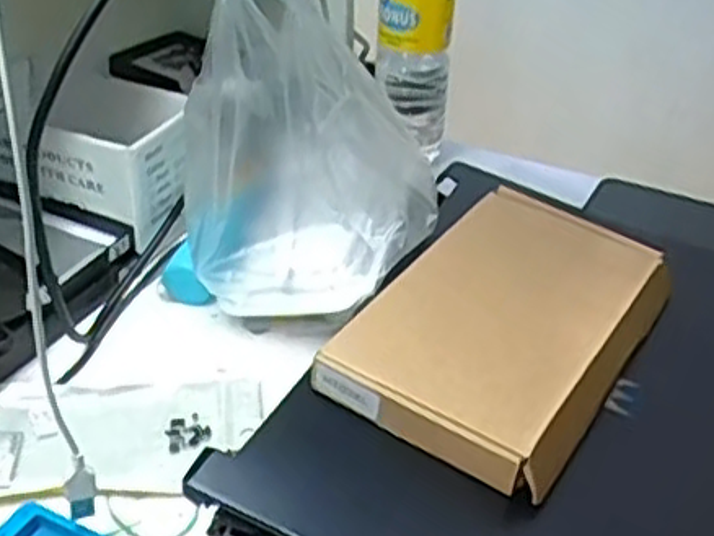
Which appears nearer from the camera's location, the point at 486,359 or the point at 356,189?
the point at 486,359

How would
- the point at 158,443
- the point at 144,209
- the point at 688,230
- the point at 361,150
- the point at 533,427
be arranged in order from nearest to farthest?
1. the point at 533,427
2. the point at 158,443
3. the point at 361,150
4. the point at 144,209
5. the point at 688,230

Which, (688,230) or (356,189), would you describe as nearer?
(356,189)

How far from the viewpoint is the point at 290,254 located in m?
0.606

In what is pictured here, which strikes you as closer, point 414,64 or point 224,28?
point 224,28

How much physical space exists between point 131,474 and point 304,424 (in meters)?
0.099

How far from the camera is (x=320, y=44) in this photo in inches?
22.96

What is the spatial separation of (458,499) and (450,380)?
0.198ft

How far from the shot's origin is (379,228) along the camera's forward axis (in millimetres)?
613

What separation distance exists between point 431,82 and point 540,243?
262 mm

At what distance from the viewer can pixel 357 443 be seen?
1.635 ft

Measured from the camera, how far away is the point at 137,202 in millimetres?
663

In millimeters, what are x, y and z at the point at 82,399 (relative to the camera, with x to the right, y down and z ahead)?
(-162, 78, 549)

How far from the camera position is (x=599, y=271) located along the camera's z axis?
0.601m

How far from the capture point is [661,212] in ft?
2.525

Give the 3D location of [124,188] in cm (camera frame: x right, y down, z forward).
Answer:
(-16.4, -5.6, 65.6)

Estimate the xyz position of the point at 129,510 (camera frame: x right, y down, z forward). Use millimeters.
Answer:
(-120, 128, 492)

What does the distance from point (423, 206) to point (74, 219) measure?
0.260 m

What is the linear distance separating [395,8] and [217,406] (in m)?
0.381

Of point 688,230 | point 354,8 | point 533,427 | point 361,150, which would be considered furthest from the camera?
point 354,8

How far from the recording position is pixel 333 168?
1.987 feet

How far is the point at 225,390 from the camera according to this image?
0.571 meters

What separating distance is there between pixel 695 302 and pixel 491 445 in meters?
0.225
